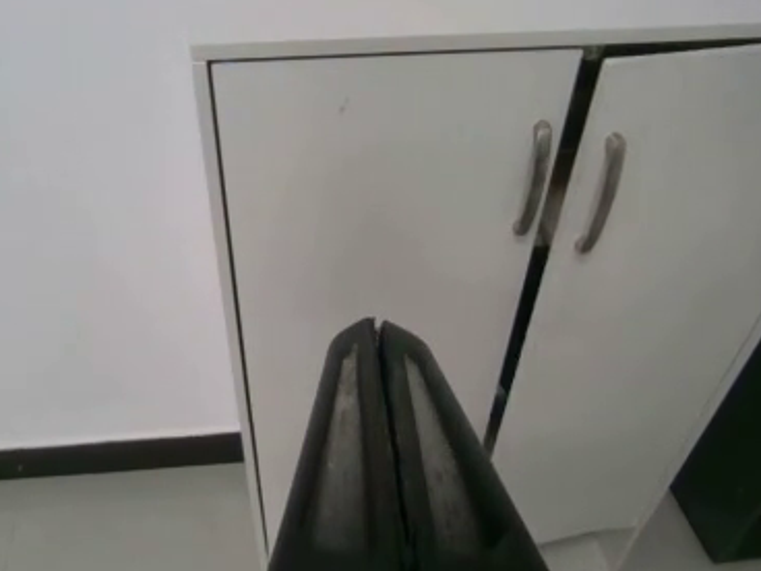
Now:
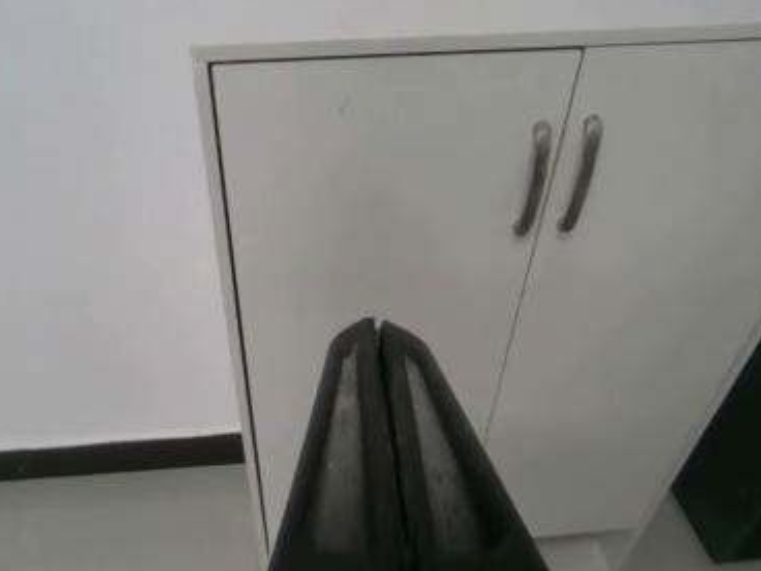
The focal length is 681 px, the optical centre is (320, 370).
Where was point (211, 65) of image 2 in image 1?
[211, 63]
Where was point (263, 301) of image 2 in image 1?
[263, 301]
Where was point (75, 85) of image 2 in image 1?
[74, 84]
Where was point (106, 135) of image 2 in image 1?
[105, 134]
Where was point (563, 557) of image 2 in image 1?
[562, 556]
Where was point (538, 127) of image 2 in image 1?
[539, 126]
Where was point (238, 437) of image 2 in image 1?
[237, 436]
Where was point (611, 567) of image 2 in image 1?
[610, 566]
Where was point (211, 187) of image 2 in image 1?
[211, 187]
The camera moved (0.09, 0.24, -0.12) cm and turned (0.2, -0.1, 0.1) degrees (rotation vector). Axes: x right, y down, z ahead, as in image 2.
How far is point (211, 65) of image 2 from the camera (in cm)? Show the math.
Same point in image 1: (211, 63)
Lens distortion: small
With the camera's turn undone = (211, 63) rotated by (-0.2, 0.1, -0.1) degrees = (212, 66)
Disparity in x = 212 − 211 = 1 px, too small to triangulate
Depth by eye ≈ 41.4 cm
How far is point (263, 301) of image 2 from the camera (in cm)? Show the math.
Same point in image 1: (263, 301)
Lens distortion: small
With the camera's turn undone = (263, 301) rotated by (-0.2, 0.1, -0.1) degrees = (264, 304)
Disparity in y = 304 − 301 = 3 px, too small to triangulate
Depth by eye ≈ 55.0 cm
